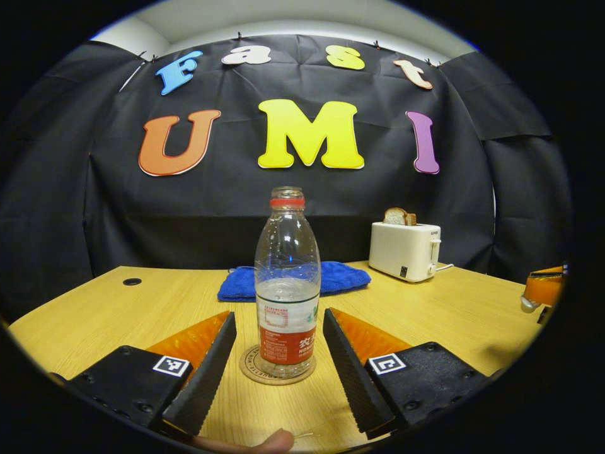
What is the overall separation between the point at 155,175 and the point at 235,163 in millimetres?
250

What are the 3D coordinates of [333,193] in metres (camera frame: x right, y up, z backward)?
(0.089, 0.108, -0.554)

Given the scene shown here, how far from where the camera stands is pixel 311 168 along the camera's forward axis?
54.2 centimetres

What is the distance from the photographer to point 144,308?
243 millimetres

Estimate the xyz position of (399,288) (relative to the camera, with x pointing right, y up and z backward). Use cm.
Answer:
(21.8, -15.1, -38.7)

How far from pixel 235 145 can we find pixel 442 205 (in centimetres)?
72.3

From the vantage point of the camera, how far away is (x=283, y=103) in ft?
1.708

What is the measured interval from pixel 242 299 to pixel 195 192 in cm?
35.7

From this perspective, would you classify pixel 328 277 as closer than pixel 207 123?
Yes

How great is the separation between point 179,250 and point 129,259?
0.211 m

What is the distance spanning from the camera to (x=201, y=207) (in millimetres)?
492

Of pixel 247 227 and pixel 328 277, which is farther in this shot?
pixel 247 227

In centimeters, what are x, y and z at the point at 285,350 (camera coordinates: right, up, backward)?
(-1.1, -11.9, -14.0)

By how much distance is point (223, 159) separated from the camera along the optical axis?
0.505m

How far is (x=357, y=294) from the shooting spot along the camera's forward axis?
1.222ft

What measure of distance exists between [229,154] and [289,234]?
0.478m

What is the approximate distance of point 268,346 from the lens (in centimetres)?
14.3

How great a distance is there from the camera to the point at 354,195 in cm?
56.3

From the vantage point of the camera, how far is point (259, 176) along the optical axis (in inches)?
20.53

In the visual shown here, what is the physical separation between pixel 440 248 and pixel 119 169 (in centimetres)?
114.1
